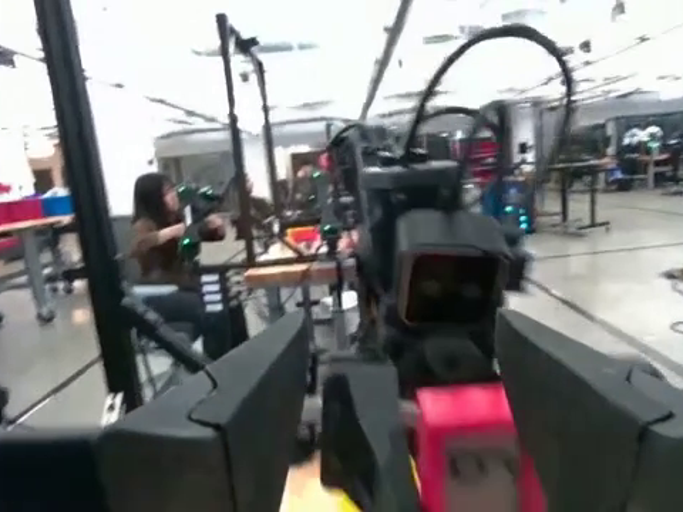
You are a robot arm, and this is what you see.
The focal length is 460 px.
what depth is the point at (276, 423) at about 81 mm
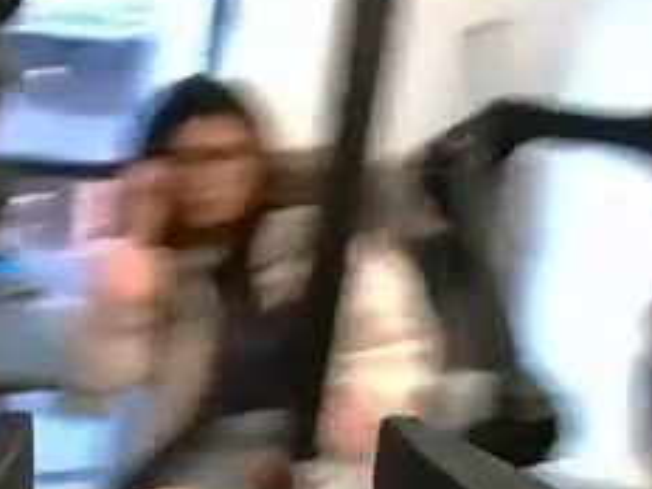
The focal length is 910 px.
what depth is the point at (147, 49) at about 3661 mm
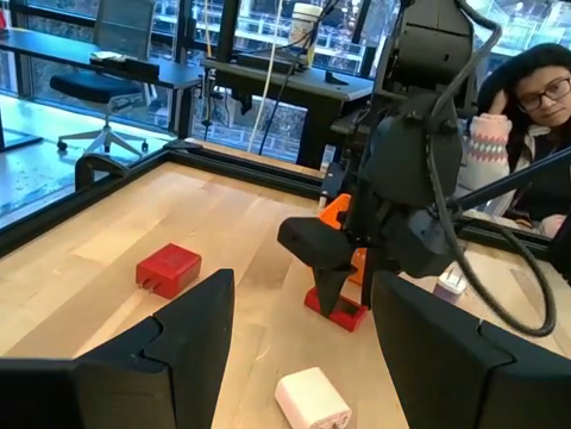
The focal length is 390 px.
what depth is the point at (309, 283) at about 471 mm
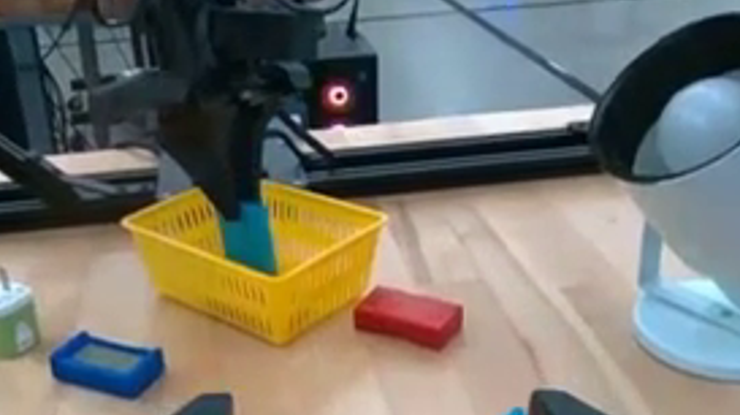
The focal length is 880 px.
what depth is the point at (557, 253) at about 669 mm
